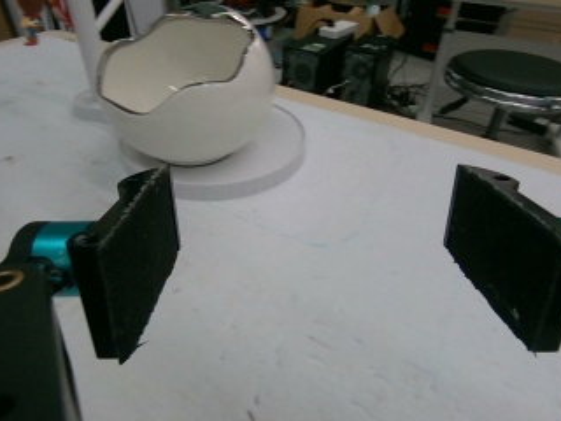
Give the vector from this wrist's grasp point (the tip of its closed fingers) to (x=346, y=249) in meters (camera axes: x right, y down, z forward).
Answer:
(0.036, 0.021, 0.148)

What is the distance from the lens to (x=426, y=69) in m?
2.439

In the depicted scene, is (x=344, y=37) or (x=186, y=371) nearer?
(x=186, y=371)

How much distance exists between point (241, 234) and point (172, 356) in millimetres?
97

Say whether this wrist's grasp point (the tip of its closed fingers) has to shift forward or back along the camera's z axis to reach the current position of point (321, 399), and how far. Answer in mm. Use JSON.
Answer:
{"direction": "forward", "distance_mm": 70}

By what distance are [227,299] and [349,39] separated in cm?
174.5

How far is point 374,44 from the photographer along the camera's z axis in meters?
1.692

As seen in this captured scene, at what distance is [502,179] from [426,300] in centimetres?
15.0

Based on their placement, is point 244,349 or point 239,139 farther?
point 239,139

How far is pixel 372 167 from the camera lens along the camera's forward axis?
0.342 meters

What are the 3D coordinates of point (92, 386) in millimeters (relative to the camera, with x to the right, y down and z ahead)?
(-90, 85, 182)

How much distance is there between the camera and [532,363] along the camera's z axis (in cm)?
20.0

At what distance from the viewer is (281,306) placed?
22.2 cm

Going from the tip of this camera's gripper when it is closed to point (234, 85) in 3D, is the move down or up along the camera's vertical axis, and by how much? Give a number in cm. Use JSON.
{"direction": "up", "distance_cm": 8.9}

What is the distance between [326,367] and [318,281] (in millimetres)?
57

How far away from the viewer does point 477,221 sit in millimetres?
96

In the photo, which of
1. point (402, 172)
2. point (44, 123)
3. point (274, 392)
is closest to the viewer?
point (274, 392)

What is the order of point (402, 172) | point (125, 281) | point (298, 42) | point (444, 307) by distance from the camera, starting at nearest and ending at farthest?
point (125, 281) → point (444, 307) → point (402, 172) → point (298, 42)

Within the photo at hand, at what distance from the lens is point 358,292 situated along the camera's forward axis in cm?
23.3

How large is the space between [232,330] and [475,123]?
1971 millimetres

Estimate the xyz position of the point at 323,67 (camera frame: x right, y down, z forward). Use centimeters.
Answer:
(18.1, -60.1, 159.8)

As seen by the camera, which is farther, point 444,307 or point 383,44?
point 383,44

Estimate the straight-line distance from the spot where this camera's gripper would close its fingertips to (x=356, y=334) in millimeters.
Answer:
120

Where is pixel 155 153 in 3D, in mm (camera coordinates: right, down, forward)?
(-93, -42, 282)

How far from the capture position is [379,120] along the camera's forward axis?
42.6 cm

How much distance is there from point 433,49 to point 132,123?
278.8 centimetres

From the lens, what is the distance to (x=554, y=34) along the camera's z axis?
5.589 ft
